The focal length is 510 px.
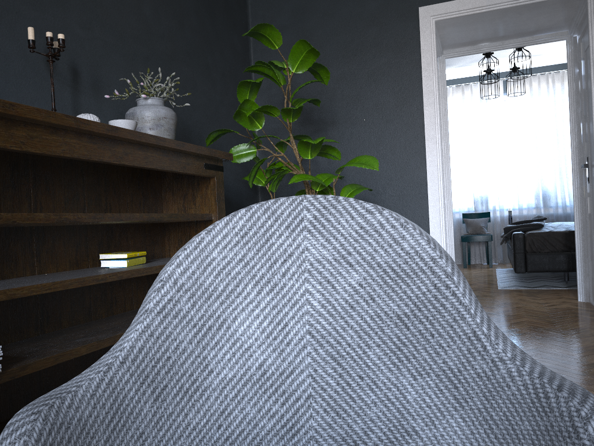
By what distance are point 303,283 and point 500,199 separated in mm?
7641

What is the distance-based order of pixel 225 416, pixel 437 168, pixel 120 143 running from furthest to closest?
pixel 437 168 → pixel 120 143 → pixel 225 416

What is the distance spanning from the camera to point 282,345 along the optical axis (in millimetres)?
798

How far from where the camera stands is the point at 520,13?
380 cm

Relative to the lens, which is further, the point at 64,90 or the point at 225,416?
the point at 64,90

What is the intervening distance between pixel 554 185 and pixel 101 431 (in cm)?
799

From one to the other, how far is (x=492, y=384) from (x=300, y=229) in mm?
358

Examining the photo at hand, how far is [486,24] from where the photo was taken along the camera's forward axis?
397 cm

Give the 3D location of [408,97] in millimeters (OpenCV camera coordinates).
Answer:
(822, -985, 3787)

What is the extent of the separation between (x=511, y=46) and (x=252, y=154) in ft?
8.93

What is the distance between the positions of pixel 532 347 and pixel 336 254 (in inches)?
99.4

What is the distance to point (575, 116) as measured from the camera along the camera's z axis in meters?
4.22

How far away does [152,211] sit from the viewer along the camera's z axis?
2.82m

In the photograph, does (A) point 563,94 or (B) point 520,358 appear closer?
(B) point 520,358

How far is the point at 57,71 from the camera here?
2296mm

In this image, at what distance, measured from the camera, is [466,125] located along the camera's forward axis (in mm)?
7919

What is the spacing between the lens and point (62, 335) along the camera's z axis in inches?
81.0

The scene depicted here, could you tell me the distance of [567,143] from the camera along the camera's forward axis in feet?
24.4

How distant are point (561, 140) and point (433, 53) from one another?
479 cm

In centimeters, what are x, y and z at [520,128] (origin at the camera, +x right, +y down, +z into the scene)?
(335, -154, 769)

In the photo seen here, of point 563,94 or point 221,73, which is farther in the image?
point 563,94

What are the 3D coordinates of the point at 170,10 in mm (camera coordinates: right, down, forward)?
(-777, -1354, 3153)

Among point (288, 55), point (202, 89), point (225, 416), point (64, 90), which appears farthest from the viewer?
point (288, 55)
